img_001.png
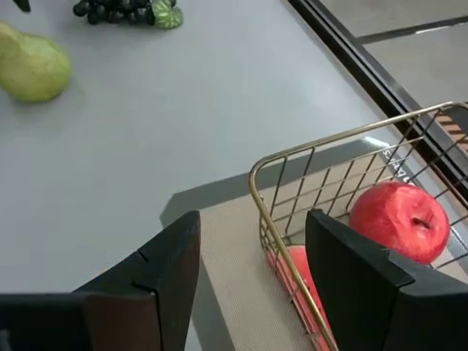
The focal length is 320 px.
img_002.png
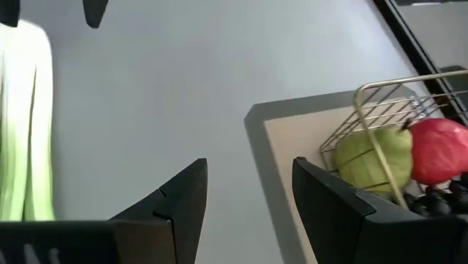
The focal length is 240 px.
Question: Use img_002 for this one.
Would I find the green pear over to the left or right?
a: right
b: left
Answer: a: right

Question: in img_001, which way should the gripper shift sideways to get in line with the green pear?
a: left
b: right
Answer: a: left

